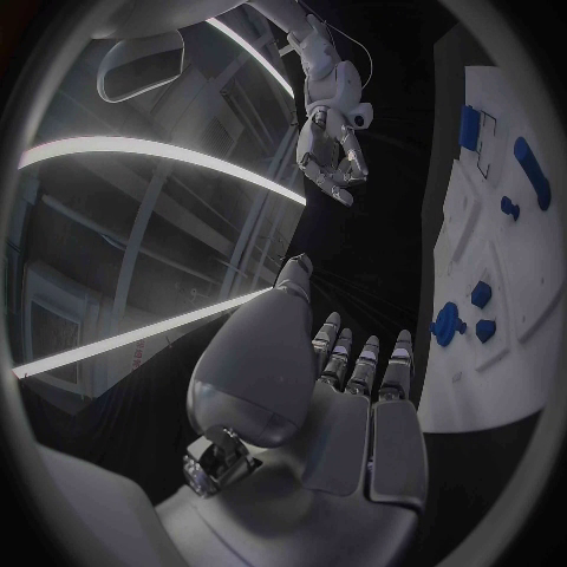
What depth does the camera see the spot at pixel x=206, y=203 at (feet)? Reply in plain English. The camera is 6.9 ft from the spot at pixel x=206, y=203.
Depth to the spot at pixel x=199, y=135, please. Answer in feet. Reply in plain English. Its depth is about 5.9 ft.
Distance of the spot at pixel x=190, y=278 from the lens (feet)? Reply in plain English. About 7.3 ft from the camera.
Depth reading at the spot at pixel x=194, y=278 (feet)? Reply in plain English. Its depth is about 7.4 ft.
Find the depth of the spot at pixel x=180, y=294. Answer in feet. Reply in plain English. Close to 7.2 ft.
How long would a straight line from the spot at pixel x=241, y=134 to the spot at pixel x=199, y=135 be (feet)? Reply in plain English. Around 2.5 ft.
